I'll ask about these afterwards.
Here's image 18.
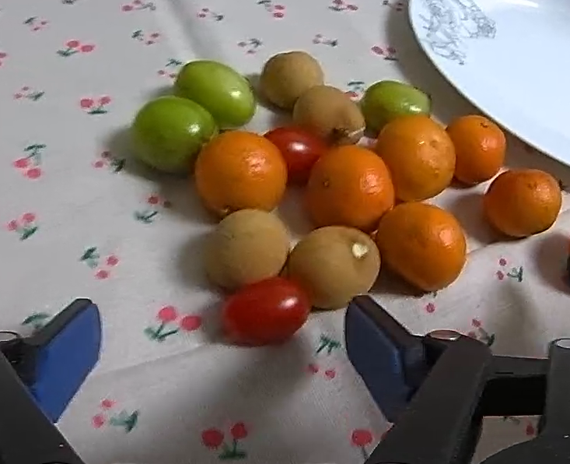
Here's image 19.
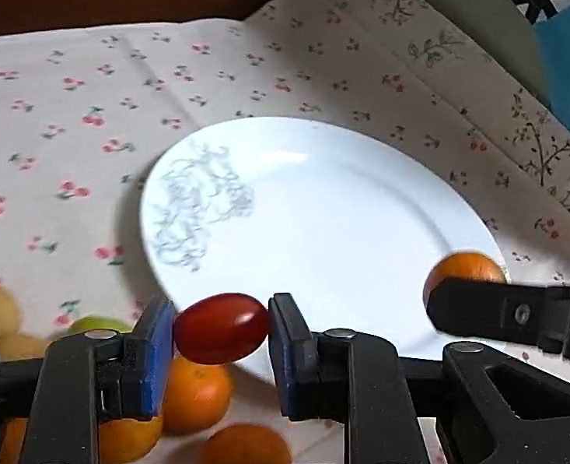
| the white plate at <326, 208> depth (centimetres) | 33.0 |
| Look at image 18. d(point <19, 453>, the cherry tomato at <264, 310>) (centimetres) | 11.3 |
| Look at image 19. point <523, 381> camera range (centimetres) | 9.0 |
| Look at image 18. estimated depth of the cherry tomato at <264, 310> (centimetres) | 17.6 |
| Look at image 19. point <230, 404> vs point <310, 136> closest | point <230, 404> |
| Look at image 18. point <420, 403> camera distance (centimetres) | 8.3 |
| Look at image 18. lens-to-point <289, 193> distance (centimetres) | 22.3 |
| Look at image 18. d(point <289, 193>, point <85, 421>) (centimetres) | 11.3 |
